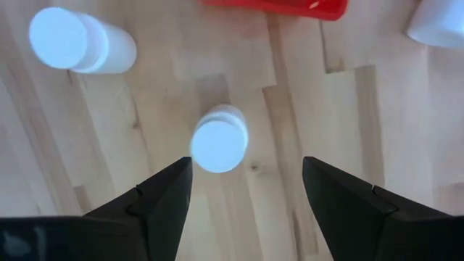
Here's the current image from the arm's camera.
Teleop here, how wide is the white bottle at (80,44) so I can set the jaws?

About 1.5 in

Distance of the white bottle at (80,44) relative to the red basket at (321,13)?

About 5.9 in

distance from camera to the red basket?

About 5.8 in

